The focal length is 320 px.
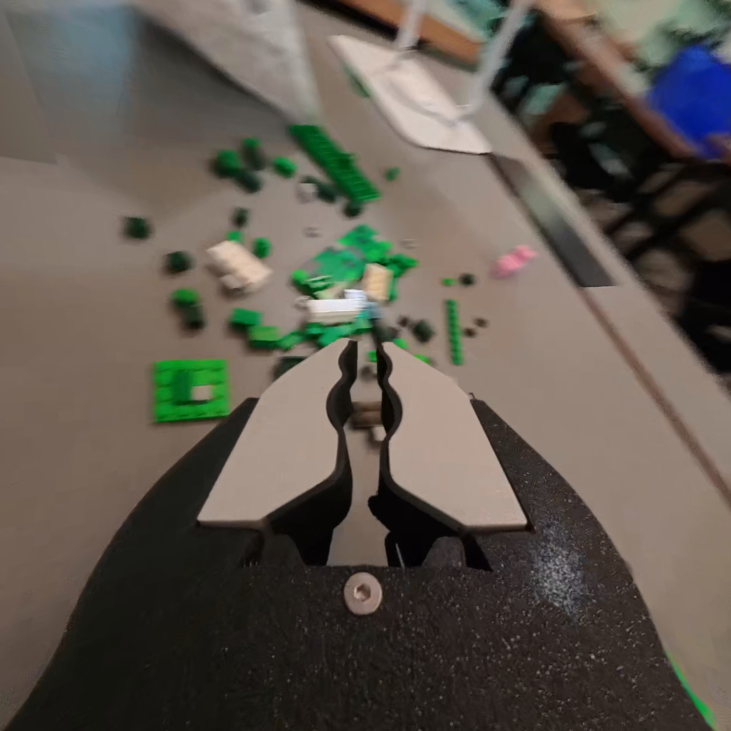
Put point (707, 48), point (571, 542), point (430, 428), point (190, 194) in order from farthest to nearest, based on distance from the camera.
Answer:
point (707, 48) → point (190, 194) → point (430, 428) → point (571, 542)

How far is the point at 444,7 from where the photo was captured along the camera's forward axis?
0.632 m

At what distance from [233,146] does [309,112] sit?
6.7 cm

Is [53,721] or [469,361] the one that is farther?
[469,361]

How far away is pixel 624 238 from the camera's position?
2.522 metres

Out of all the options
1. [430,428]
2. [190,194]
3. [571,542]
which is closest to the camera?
[571,542]

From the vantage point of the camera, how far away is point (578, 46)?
1.414 metres

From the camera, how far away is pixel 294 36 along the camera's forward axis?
0.217 m

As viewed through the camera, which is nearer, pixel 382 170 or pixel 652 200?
pixel 382 170

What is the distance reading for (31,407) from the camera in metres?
0.138

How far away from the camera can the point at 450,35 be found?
0.586 meters

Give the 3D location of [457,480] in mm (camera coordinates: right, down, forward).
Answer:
(20, 25, 71)

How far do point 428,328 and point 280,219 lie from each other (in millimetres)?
141

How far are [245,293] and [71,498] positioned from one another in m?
0.132

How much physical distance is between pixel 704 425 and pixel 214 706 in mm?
506

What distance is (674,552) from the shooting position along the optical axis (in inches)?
9.67

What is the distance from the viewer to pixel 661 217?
7.754 feet

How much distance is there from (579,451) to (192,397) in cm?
28.0

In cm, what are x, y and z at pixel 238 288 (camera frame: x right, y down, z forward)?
(-7.8, -4.7, 19.9)

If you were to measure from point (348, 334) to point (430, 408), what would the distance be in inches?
5.17

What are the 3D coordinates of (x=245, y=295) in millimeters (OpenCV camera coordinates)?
(-76, -44, 206)

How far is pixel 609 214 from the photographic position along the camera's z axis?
2414mm

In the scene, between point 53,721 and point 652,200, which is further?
point 652,200
